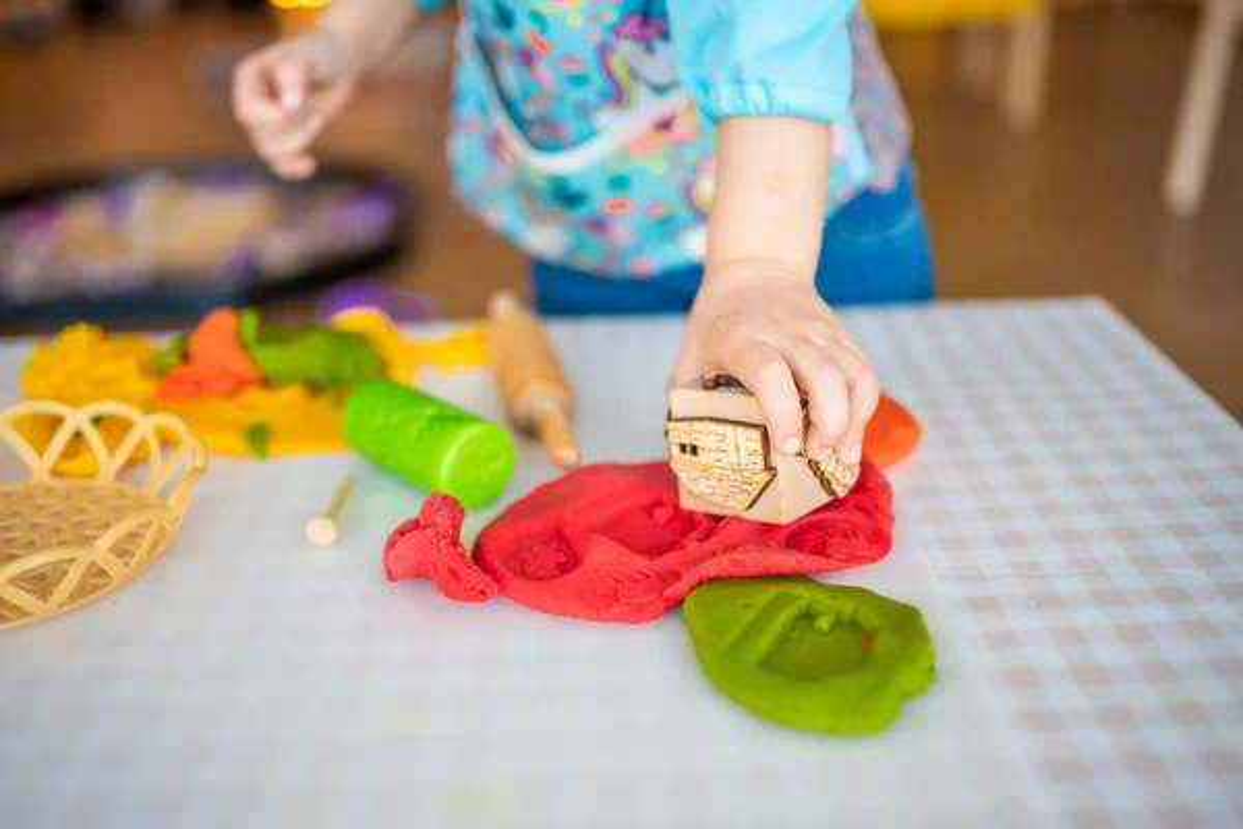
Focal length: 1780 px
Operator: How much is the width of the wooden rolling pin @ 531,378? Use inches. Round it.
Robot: 1
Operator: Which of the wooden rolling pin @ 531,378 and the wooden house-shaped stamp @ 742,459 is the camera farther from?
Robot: wooden rolling pin
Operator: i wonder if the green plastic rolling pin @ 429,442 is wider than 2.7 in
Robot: no
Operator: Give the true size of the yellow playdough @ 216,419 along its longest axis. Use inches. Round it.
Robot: 8
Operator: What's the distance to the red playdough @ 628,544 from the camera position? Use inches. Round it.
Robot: 26
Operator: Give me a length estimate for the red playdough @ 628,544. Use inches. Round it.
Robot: 7
